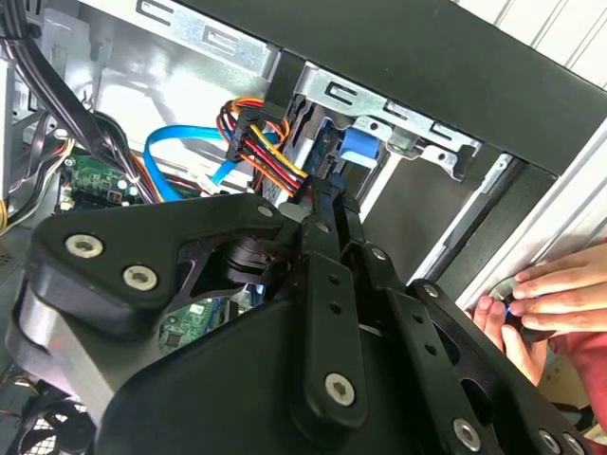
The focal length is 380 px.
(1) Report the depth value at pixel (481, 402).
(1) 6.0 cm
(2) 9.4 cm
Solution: 2
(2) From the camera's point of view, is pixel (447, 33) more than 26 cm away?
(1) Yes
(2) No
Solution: 2
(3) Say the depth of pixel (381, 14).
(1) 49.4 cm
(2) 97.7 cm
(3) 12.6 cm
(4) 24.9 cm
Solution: 3
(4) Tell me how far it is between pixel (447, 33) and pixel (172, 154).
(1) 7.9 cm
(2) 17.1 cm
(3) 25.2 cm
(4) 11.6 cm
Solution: 3
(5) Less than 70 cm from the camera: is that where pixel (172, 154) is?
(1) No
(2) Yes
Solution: 2
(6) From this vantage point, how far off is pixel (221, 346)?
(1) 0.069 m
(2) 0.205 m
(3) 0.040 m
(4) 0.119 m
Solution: 1
